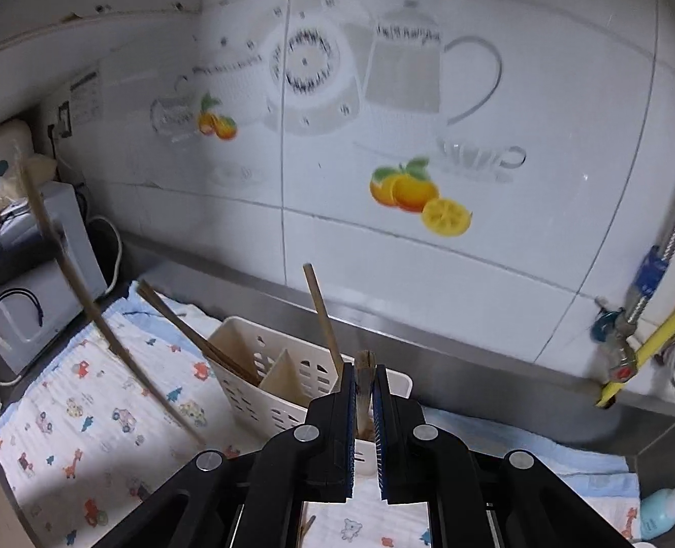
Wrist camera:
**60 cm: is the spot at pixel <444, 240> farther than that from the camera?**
no

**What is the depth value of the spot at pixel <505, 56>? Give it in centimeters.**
17.5

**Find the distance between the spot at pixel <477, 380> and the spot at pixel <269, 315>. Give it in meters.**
0.278

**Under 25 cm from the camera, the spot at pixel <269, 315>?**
no

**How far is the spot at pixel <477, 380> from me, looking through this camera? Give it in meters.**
0.327

